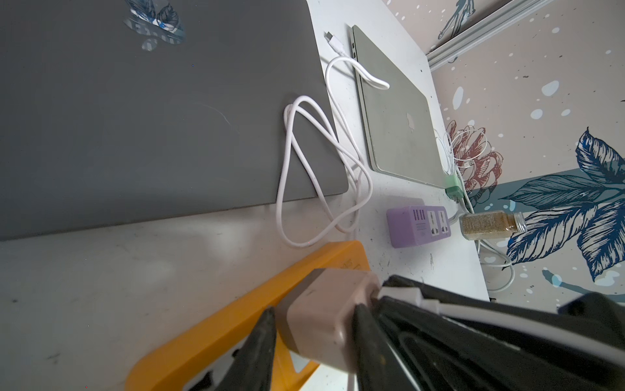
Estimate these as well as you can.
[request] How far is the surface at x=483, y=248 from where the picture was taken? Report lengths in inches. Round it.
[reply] 26in
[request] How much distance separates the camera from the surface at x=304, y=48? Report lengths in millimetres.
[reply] 221mm
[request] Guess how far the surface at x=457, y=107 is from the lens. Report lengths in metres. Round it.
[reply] 0.69m
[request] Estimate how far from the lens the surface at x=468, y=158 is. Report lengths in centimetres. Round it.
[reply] 68cm
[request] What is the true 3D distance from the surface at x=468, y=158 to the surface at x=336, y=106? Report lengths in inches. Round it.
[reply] 25in
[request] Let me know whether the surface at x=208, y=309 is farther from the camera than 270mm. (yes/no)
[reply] no
